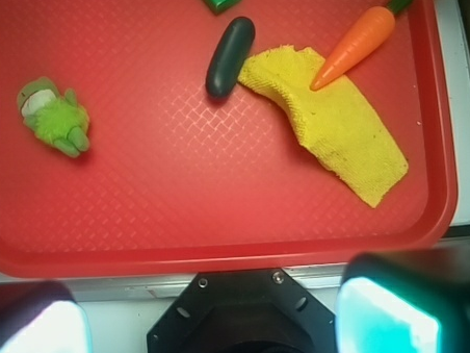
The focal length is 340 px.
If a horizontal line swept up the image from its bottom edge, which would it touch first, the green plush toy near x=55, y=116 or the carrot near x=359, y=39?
the green plush toy
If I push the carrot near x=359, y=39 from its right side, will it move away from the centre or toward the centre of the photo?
toward the centre
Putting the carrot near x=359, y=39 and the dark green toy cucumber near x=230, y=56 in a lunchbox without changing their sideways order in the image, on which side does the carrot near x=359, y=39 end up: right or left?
right
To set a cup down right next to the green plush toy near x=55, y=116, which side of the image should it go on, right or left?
left
